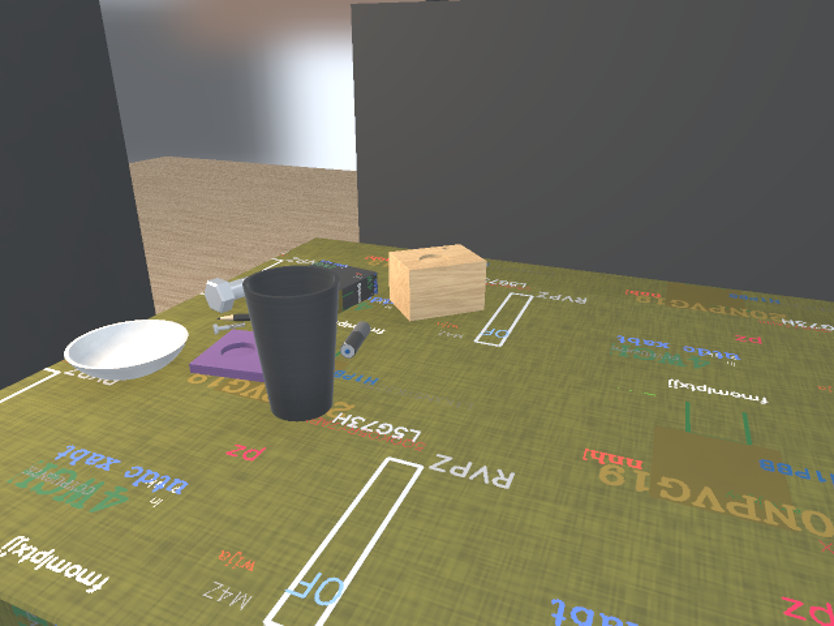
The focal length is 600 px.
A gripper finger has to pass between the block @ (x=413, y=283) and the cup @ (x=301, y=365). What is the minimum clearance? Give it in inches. 6 inches
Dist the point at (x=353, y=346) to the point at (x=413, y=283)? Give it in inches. 4 inches
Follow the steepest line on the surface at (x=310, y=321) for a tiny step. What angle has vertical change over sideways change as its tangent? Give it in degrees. 84 degrees
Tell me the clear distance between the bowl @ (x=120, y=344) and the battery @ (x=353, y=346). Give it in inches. 5 inches
